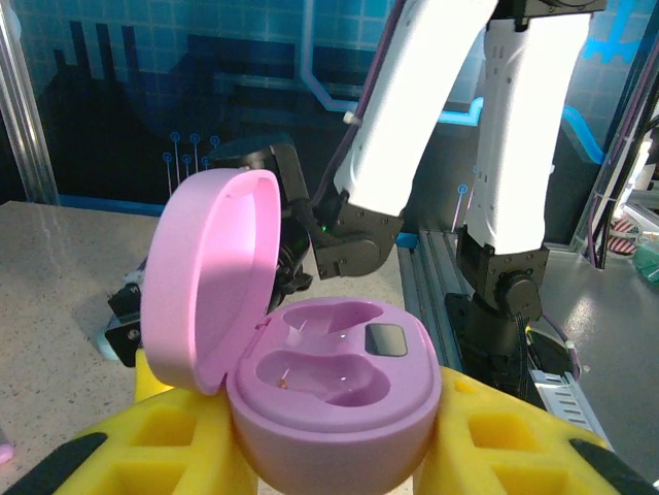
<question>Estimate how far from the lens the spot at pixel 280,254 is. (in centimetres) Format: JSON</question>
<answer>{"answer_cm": 32.3}</answer>
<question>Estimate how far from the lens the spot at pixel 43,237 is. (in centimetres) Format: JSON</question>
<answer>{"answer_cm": 61.5}</answer>
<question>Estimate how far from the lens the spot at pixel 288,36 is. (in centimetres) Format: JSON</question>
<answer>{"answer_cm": 62.0}</answer>
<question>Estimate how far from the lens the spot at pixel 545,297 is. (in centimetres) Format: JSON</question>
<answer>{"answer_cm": 58.5}</answer>
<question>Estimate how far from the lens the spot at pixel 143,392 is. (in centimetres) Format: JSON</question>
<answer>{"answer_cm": 22.3}</answer>
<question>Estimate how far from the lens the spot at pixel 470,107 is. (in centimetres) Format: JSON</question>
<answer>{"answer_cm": 64.7}</answer>
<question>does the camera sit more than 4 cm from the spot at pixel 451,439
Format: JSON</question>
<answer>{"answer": true}</answer>
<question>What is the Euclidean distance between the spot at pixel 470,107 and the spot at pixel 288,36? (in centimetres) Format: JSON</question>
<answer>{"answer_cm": 30.9}</answer>
